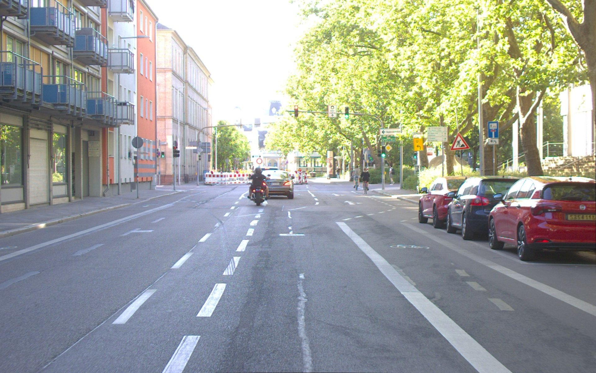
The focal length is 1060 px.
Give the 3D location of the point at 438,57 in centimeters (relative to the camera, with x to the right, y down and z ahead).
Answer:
(708, -614, 5278)

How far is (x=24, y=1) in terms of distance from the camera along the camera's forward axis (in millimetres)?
32979

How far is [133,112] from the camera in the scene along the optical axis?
55447mm

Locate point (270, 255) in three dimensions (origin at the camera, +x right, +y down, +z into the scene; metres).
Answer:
(-0.46, 1.30, 19.03)

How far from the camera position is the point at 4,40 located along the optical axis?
113 feet

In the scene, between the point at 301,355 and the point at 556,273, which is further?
the point at 556,273

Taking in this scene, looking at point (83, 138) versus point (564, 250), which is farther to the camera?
point (83, 138)

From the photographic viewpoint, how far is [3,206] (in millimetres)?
34115

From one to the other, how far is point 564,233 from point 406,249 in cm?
411

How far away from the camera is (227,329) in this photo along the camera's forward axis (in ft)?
33.6

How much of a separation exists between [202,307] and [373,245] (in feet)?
33.6

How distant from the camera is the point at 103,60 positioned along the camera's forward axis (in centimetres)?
4762

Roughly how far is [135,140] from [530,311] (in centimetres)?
5207

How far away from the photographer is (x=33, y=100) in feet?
105

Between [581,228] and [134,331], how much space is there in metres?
10.2

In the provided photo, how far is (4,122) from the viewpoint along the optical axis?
34343 millimetres

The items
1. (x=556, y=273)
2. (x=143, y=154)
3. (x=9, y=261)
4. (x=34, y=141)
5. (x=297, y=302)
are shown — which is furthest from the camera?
(x=143, y=154)

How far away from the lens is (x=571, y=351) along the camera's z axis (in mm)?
9352

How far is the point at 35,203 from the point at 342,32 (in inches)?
1056

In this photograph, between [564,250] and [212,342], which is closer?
[212,342]

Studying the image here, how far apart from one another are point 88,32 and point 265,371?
40.3m

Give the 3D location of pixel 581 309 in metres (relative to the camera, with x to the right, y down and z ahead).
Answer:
(3.31, 1.46, 12.32)

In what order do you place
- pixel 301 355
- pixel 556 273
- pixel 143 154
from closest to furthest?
1. pixel 301 355
2. pixel 556 273
3. pixel 143 154
